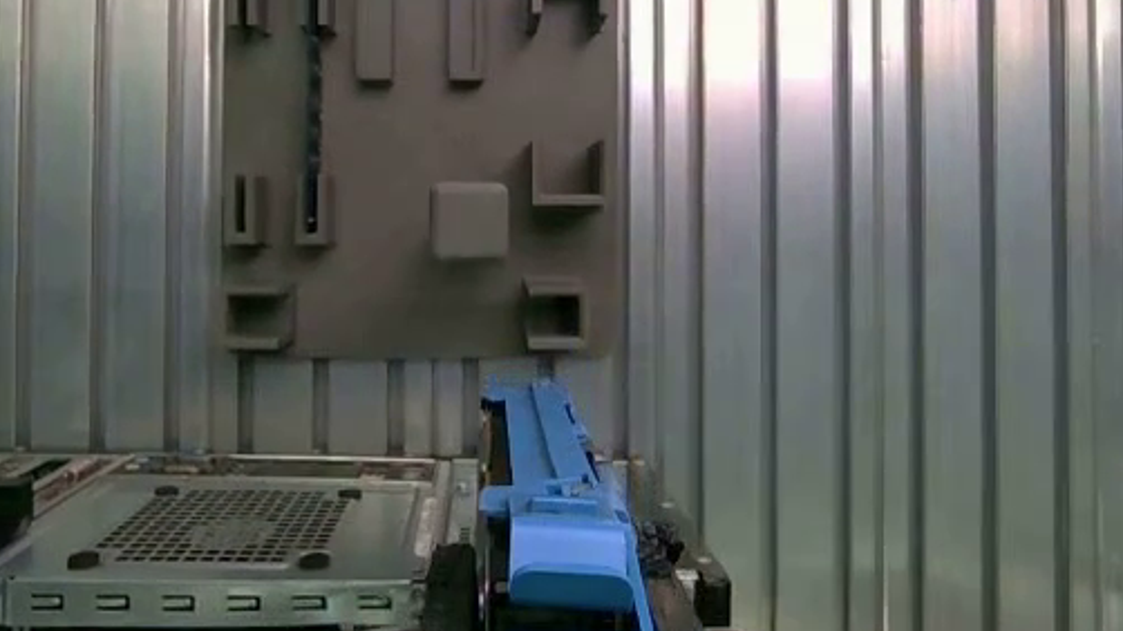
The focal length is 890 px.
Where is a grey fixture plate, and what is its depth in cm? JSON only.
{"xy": [421, 146], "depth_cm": 46.2}
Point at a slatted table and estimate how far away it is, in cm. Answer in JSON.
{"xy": [900, 229], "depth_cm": 47.4}
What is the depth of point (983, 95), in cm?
47.7
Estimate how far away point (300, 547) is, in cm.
32.8
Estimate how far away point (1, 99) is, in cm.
46.9
